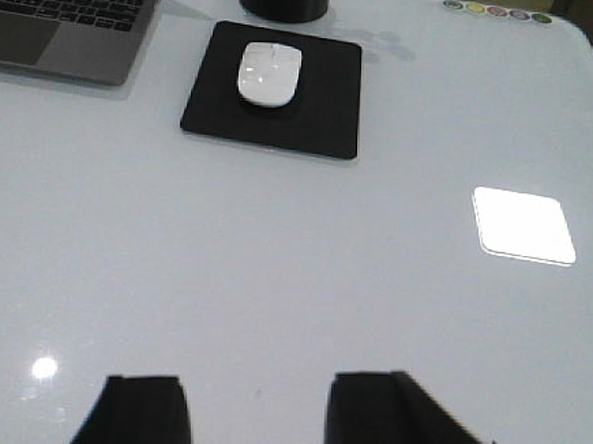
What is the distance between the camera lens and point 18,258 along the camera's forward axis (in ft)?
1.54

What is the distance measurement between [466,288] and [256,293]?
163mm

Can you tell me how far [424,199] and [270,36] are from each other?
27.8cm

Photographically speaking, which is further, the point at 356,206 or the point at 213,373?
the point at 356,206

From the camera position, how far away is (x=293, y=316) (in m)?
0.48

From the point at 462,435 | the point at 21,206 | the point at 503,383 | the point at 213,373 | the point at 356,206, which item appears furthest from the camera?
the point at 356,206

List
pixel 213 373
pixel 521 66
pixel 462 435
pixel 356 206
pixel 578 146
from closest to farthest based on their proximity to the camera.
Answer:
pixel 462 435 < pixel 213 373 < pixel 356 206 < pixel 578 146 < pixel 521 66

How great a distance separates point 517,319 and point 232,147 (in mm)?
275

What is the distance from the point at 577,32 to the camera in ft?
2.84

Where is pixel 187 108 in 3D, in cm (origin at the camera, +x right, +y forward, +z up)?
(-10.2, 62.7, 10.7)

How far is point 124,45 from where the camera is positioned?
2.210 feet

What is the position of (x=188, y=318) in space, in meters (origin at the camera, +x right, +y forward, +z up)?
(-0.075, 0.459, -0.067)

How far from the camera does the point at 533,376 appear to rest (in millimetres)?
475

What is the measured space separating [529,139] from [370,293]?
0.28 m

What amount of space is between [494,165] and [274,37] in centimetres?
27.5

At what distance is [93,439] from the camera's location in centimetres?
8.9

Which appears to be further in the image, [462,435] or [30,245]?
[30,245]

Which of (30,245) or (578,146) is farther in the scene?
(578,146)

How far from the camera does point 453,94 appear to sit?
72.1 cm

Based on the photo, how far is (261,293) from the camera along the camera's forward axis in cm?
48.6

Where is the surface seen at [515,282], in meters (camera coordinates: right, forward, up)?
(0.169, 0.538, -0.047)

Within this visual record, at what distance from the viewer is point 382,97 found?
69.8 centimetres

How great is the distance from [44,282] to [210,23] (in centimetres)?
40.2
